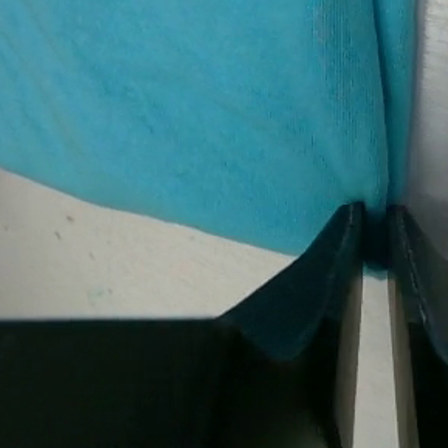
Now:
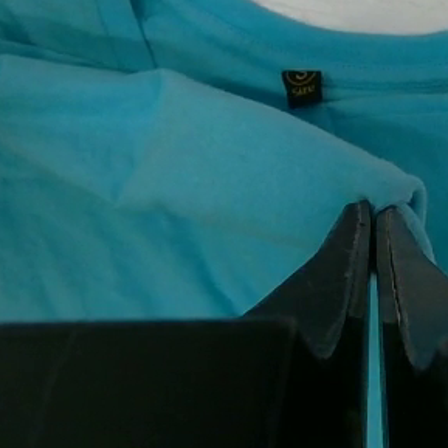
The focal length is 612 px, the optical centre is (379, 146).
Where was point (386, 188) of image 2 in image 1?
moved
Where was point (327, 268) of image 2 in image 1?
on the gripper
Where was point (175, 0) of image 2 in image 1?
out of view
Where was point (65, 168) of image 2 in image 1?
out of view
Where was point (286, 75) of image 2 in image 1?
out of view
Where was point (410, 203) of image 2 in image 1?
moved
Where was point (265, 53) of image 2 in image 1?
out of view
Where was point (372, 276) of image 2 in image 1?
on the gripper
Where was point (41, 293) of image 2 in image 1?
out of view
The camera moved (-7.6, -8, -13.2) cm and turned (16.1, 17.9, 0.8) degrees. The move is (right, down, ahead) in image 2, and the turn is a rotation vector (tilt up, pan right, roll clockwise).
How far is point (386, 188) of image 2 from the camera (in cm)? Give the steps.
Match in image 1: it moved, so can't triangulate
Depth by eye ≈ 16.6 cm
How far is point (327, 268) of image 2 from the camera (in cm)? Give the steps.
Match in image 1: it moves with the camera, so can't triangulate
Depth by eye ≈ 10.1 cm
